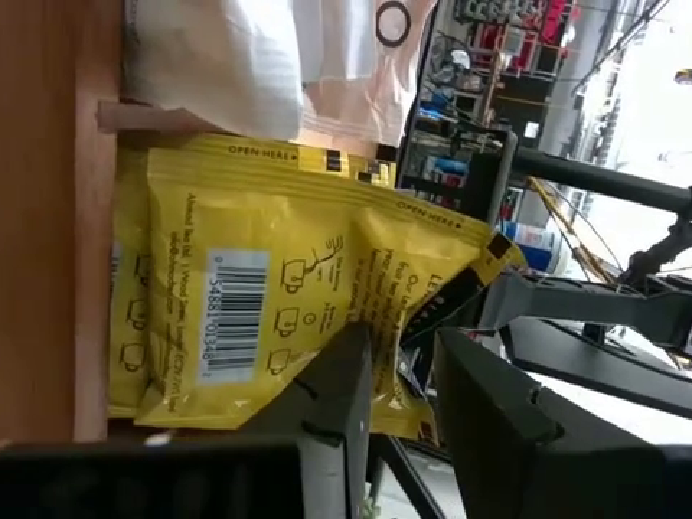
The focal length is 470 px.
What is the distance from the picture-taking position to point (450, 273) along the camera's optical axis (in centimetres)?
10.3

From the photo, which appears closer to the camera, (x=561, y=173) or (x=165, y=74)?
(x=165, y=74)

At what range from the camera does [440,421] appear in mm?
96

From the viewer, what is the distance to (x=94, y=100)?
7.0cm

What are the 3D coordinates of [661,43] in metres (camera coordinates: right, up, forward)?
(2.597, 1.778, 3.716)

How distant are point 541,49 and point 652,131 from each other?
1.235 metres

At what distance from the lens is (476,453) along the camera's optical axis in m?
0.076

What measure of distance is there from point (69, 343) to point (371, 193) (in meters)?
0.063

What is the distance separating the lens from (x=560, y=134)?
14.498 ft

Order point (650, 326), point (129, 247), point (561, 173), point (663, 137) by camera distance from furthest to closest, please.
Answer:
1. point (663, 137)
2. point (561, 173)
3. point (650, 326)
4. point (129, 247)

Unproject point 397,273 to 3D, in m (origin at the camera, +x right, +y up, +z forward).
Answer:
(0.011, -0.003, 0.102)

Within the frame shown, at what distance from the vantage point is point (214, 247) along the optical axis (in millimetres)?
92

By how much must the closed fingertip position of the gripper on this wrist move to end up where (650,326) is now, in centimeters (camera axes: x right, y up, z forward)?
(34.7, -5.9, 42.5)

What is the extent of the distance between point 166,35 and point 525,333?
35.76 inches

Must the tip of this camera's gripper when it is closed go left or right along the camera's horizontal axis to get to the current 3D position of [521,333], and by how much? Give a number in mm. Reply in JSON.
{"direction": "right", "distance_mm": 319}

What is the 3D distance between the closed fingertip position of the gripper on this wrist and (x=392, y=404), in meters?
0.015

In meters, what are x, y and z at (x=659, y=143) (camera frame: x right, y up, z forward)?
(2.638, 0.977, 3.791)

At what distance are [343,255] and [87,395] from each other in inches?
2.18

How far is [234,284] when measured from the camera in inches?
3.78

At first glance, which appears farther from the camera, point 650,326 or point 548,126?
point 548,126

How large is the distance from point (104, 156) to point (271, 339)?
4.9 centimetres

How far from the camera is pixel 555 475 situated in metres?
0.052

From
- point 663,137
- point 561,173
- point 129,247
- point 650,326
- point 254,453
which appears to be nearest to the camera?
point 254,453

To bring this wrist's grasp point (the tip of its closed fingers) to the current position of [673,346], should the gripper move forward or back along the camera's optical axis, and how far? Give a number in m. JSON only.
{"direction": "forward", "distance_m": 0.431}

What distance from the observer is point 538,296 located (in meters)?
0.503

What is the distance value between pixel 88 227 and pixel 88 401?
33 millimetres

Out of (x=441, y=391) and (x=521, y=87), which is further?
(x=521, y=87)
